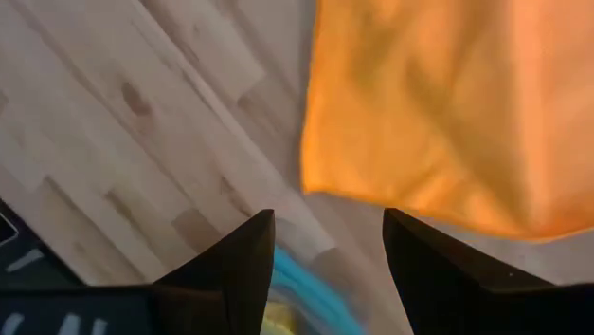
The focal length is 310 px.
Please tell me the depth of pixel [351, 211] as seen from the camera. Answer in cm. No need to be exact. Looks like 25 centimeters.
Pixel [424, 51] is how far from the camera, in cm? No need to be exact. Depth: 19 centimeters.
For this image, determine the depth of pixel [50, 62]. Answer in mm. I'd estimate 279 millimeters.
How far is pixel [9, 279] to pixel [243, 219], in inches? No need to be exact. I'd say 13 inches.
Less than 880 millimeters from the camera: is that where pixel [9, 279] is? Yes.
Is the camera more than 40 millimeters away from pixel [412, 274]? Yes.
